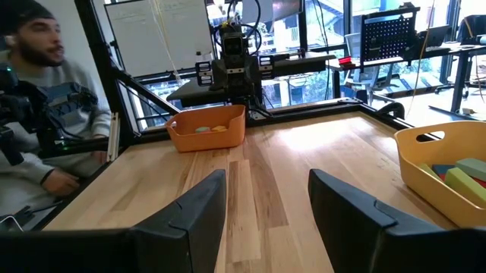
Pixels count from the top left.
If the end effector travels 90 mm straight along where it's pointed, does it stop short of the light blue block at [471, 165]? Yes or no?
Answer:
Yes.
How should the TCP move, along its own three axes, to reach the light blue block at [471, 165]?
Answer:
The TCP reaches the light blue block at [471, 165] after a tool-frame translation of 29.8 cm right, 10.0 cm down and 20.8 cm forward.
